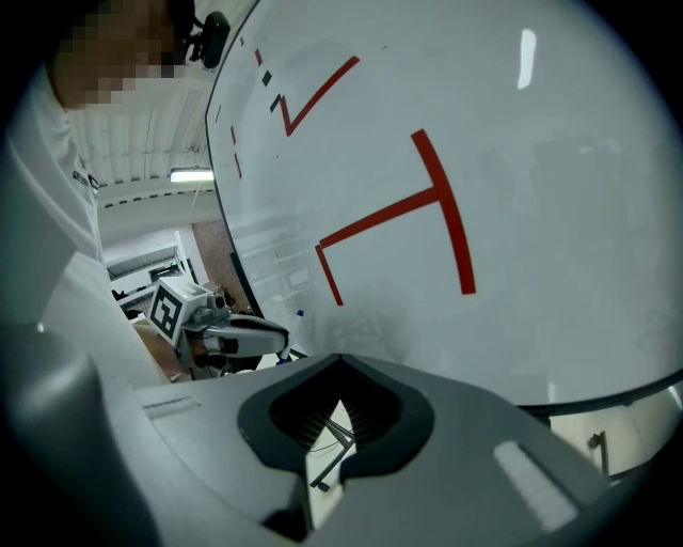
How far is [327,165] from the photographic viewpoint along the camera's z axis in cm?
14.1

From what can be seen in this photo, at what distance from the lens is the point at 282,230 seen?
0.748 ft

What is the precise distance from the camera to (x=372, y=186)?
0.122 meters

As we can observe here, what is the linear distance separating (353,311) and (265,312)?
1.127ft

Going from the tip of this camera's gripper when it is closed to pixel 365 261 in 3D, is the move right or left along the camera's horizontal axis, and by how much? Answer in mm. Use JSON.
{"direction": "right", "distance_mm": 29}

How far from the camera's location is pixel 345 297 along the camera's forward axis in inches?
7.54

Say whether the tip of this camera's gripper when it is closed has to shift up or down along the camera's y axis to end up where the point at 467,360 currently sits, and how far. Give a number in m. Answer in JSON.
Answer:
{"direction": "down", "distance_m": 0.028}

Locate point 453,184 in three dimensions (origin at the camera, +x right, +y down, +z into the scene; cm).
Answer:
(7.2, -5.8, 8.6)

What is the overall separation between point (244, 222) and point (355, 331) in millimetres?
320

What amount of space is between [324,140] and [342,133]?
0.022 meters

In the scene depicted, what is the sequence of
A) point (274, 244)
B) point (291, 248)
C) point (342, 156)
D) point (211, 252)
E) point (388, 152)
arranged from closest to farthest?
point (388, 152), point (342, 156), point (291, 248), point (274, 244), point (211, 252)

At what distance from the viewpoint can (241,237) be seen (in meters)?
0.357

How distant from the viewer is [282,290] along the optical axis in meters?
0.298

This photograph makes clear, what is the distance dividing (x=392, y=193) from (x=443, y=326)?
119 mm

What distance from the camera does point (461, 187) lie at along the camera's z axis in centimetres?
8.3

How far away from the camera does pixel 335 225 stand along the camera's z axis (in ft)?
0.531

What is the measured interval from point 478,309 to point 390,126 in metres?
0.154

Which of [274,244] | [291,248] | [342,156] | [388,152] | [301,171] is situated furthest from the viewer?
[274,244]

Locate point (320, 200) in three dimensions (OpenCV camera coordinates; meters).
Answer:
(-0.023, -0.077, 0.162)

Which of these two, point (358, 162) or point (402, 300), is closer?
point (358, 162)

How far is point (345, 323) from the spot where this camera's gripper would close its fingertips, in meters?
0.105

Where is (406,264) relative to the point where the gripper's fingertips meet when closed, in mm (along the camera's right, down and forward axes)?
(60, -60, 22)

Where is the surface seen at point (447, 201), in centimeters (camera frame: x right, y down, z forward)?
(7.1, -4.8, 9.2)

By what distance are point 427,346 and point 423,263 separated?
86 mm

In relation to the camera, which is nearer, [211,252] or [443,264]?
[443,264]

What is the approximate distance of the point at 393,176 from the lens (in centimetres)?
10.9

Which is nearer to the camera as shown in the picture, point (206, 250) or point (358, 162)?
point (358, 162)
